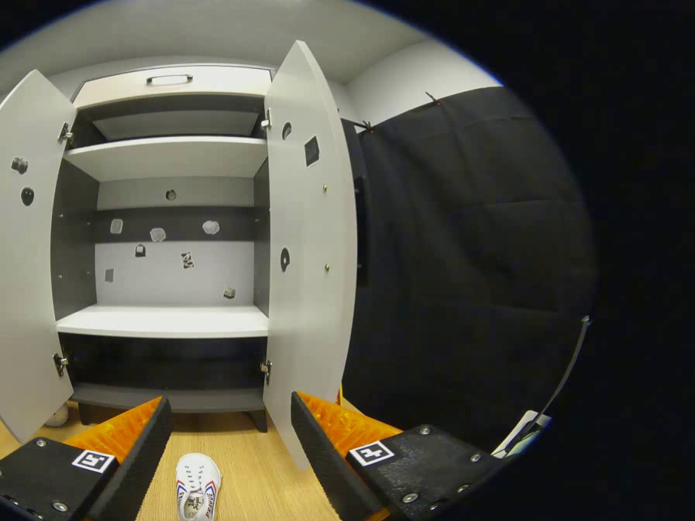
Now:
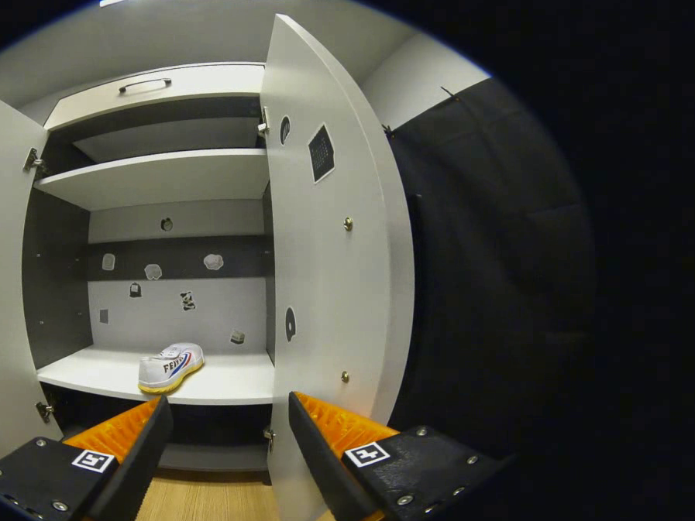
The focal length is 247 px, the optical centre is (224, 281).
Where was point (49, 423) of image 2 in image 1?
[62, 376]
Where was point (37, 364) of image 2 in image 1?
[56, 315]
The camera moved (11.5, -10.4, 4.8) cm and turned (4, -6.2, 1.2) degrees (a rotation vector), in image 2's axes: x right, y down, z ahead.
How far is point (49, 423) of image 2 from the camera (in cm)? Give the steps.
Same point in image 1: (62, 376)
Lens distortion: too large to triangulate
Depth by eye ~ 36.8 cm
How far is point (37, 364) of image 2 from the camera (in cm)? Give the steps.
Same point in image 1: (56, 315)
Lens distortion: too large to triangulate
Depth by eye ~ 40.5 cm
